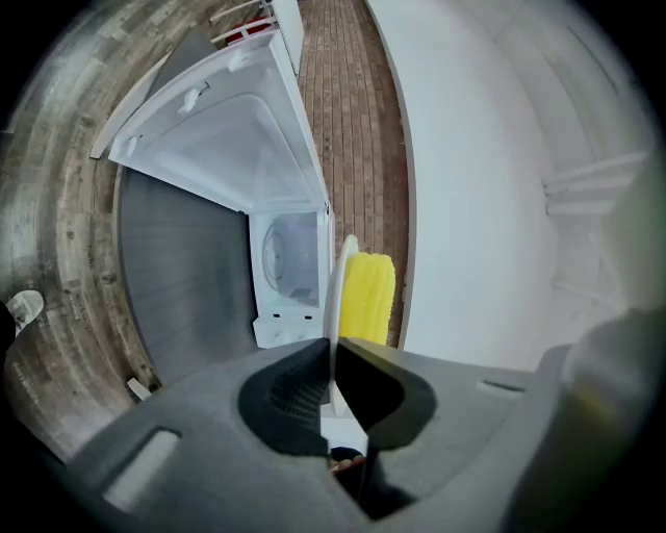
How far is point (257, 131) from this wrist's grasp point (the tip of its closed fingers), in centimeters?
21.0

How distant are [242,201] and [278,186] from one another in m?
0.114

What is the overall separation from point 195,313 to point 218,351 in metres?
0.113

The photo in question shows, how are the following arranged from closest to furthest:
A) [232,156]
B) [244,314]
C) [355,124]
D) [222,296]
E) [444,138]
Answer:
[232,156]
[222,296]
[244,314]
[444,138]
[355,124]

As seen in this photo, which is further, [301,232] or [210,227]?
[301,232]

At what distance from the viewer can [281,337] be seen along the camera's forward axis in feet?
1.409

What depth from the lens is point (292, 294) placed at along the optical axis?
0.465 metres

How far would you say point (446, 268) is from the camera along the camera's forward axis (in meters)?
0.752

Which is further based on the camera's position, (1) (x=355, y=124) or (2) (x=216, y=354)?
(1) (x=355, y=124)

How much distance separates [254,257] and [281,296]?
5.51 inches

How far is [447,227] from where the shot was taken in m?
0.714

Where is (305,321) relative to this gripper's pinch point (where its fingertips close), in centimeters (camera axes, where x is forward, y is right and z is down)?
(32.4, -8.8, 10.9)

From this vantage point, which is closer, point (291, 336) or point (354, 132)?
point (291, 336)

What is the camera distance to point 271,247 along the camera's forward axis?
1.424ft

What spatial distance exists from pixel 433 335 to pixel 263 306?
968mm

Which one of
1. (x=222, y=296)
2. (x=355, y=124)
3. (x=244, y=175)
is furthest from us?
(x=355, y=124)

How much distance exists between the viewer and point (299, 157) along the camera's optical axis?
0.176 meters

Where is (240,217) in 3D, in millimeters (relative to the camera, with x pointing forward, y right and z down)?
(388, -255, -133)

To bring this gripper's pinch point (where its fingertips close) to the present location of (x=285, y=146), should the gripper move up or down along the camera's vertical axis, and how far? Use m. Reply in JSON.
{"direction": "up", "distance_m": 0.191}

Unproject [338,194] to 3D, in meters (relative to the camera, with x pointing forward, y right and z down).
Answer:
(0.823, 0.030, -0.392)

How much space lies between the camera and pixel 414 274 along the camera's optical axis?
770mm

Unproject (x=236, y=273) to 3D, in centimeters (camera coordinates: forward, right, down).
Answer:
(38.1, -25.8, 2.2)

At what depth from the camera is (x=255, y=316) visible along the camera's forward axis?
1.507 ft

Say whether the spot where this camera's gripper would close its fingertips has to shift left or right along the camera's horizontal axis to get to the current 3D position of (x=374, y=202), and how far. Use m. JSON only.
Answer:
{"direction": "right", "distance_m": 0.218}

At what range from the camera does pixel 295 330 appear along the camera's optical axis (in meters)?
0.428

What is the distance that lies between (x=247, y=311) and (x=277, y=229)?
0.848 feet

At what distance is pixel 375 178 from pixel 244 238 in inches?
29.33
